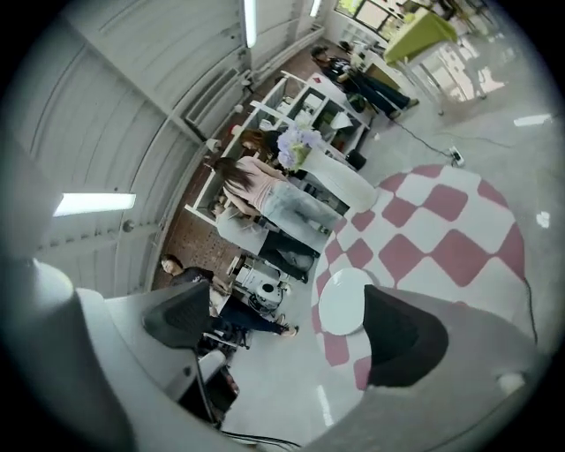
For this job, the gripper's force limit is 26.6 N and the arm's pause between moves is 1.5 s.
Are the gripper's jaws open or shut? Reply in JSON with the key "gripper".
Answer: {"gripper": "open"}
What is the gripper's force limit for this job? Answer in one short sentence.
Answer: The gripper's force limit is 26.6 N.
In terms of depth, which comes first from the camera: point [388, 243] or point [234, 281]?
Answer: point [388, 243]
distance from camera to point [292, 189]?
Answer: 4 ft
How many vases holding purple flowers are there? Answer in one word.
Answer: One
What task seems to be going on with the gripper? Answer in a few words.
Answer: Handling a round white item at a table
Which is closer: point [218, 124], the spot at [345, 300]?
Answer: the spot at [345, 300]
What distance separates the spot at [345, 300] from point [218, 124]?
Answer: 10 ft
